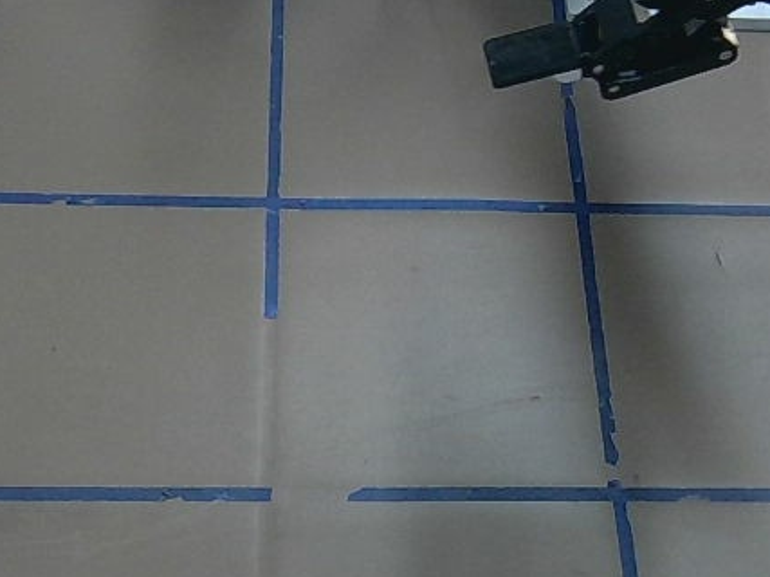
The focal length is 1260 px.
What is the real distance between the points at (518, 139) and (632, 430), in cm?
26.2
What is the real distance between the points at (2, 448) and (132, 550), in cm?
11.9
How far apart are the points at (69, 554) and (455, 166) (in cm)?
41.7
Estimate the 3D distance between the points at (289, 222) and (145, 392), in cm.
17.4
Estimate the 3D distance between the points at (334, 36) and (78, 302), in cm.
32.1
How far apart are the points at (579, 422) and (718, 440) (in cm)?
9.9
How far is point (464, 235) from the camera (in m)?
0.96
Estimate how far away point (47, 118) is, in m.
1.00
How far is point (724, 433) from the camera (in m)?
0.89
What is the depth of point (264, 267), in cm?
94.0
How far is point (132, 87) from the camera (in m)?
1.02
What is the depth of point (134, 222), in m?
0.95
